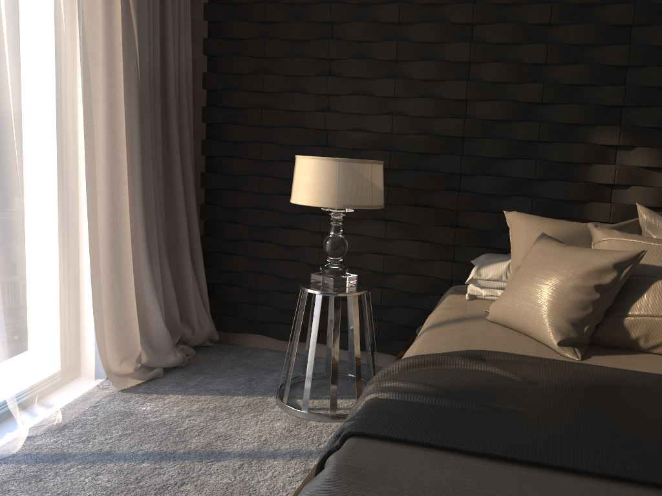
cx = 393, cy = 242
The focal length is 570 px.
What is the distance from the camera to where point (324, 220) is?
3.35 meters

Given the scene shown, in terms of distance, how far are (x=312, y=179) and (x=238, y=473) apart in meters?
1.27

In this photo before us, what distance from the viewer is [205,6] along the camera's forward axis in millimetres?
3362

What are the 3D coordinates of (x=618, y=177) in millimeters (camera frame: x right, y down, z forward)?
(1158, -335, 2928)

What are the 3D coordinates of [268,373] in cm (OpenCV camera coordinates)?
(-71, 75, 323)

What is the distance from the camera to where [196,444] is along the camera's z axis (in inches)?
94.6

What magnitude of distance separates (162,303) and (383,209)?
1333 millimetres

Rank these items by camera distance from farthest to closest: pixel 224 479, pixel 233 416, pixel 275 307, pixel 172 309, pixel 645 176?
pixel 275 307
pixel 172 309
pixel 645 176
pixel 233 416
pixel 224 479

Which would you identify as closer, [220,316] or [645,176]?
[645,176]

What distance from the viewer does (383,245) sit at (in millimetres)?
3319

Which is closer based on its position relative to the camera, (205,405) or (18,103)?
(18,103)

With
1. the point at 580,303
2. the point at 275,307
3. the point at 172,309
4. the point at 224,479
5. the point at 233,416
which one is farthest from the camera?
the point at 275,307

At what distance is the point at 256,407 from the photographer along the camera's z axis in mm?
2787

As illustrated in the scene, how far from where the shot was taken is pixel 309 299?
11.4 feet

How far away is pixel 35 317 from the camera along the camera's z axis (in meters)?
2.37

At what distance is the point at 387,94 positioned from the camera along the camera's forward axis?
10.4 feet

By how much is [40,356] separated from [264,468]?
3.61 ft

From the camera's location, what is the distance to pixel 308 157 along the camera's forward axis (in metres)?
2.61

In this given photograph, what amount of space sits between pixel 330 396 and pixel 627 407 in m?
1.79

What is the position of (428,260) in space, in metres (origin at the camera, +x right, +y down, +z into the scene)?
(0.20, 0.10, 3.25)

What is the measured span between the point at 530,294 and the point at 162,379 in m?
2.06

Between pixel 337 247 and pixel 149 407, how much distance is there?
3.85 feet

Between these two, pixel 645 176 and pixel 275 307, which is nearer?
pixel 645 176
